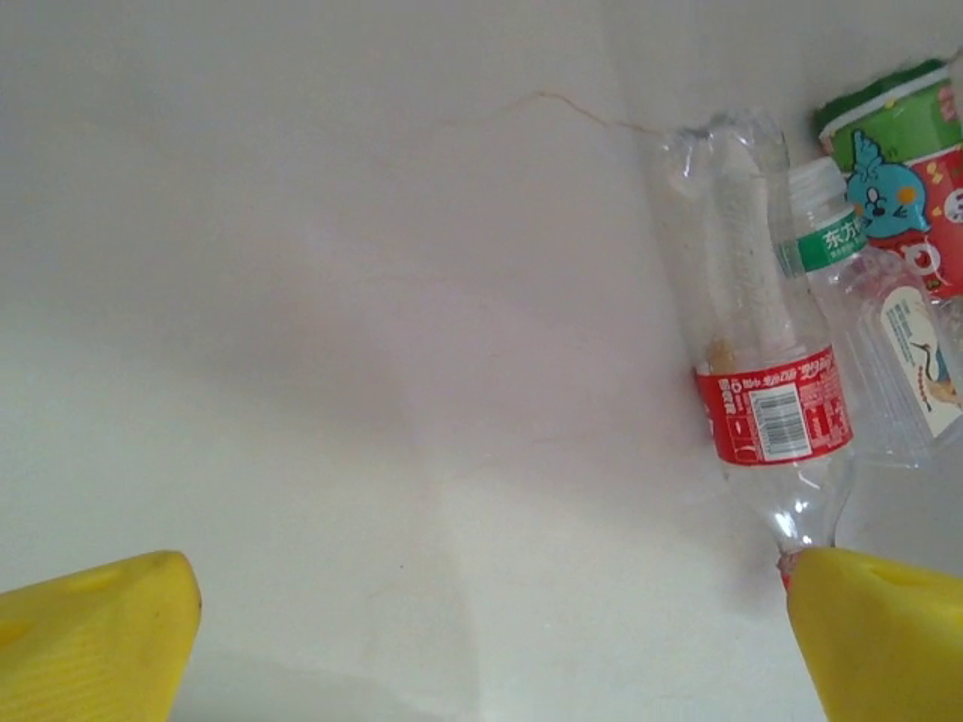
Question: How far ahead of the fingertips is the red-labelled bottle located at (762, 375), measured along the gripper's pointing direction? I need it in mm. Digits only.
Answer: 167

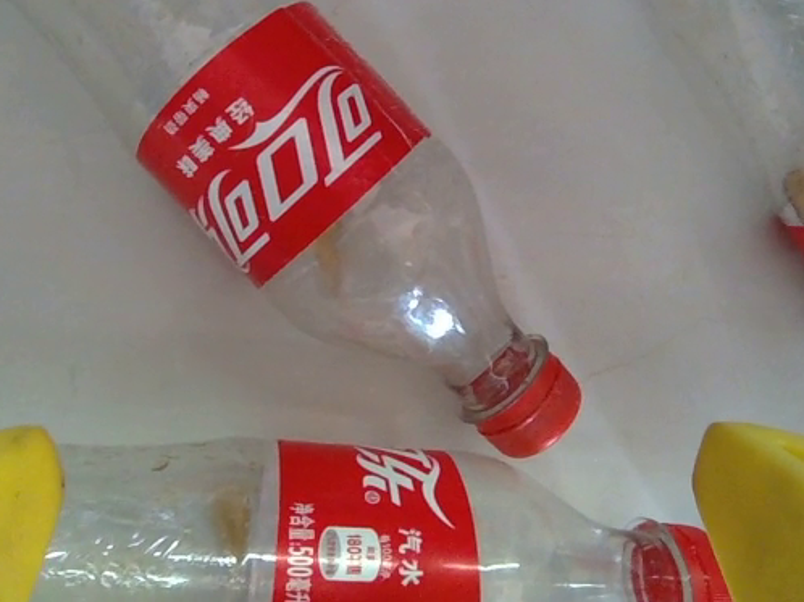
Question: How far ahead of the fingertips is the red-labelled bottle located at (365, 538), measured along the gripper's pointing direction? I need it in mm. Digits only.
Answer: 25

